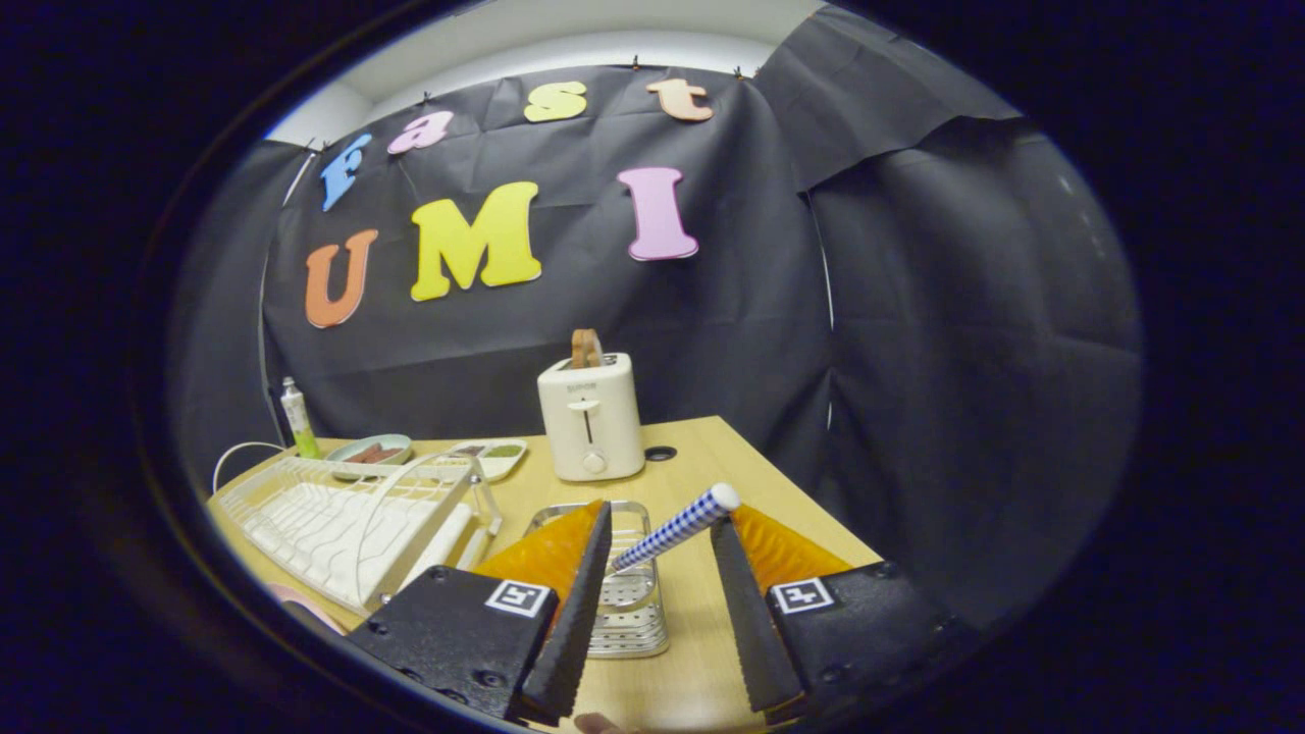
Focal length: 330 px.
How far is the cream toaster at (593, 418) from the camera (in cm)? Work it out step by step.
True size: about 11.7 cm
Edges: (545, 425), (638, 412)
Apparent size = sqrt((638 - 545)^2 + (425 - 412)^2) = 94 px
Depth = focal length * true size / apparent size = 330 * 11.7 / 94 = 41.1 cm
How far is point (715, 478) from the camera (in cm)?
39.3
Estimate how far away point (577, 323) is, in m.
0.697
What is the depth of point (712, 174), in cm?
71.6
